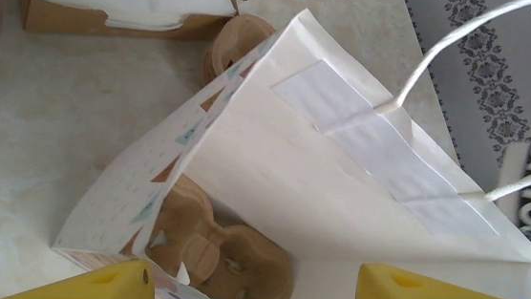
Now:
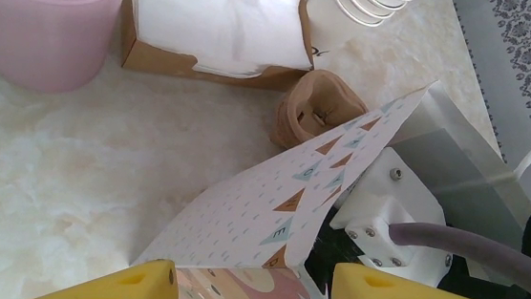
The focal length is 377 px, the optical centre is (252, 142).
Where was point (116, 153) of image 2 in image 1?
[31, 125]
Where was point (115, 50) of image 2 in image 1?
[12, 10]
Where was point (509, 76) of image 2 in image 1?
[438, 8]
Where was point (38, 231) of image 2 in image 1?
out of view
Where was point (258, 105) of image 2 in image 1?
[185, 58]
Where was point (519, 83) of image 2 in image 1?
[447, 13]
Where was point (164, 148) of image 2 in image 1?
[86, 114]
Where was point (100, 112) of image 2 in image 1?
[6, 82]
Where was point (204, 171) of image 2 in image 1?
[134, 133]
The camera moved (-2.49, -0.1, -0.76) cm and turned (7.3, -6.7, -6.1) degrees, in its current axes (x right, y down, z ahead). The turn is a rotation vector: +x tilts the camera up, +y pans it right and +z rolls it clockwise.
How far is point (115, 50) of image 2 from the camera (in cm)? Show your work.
Same point in image 1: (12, 10)
Lens distortion: small
With the camera's turn undone = (12, 10) rotated by (-7.3, 6.7, 6.1) degrees = (88, 48)
Disparity in x = 88 - 115 = -27 px
Pixels from centre = 88 - 252 = -164 px
Depth = (focal length * move right - pixels from centre * move ahead) / disparity = (377 * (-2.49) - (-164) * (-0.76)) / (-27) = (-938.73 - 124.64) / (-27) = -1063.37 / (-27) = 39.4 cm
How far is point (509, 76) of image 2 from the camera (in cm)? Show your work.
Same point in image 1: (438, 8)
Lens distortion: small
With the camera's turn undone = (438, 8) rotated by (-7.3, 6.7, 6.1) degrees = (500, 76)
Disparity in x = 500 - 509 = -9 px, too small to triangulate
Estimated depth ~ 75.2 cm
